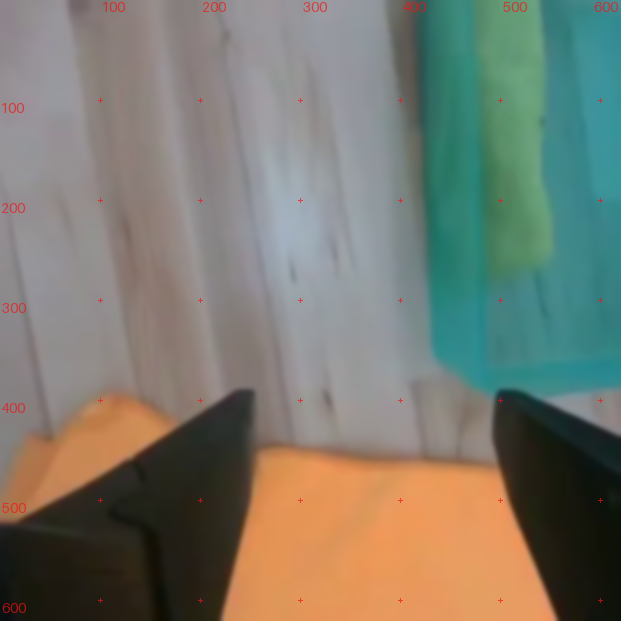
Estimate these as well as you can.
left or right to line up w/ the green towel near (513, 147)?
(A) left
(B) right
(B) right
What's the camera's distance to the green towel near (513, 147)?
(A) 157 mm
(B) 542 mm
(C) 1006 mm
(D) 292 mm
(D) 292 mm
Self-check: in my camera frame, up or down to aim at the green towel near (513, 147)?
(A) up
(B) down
(A) up
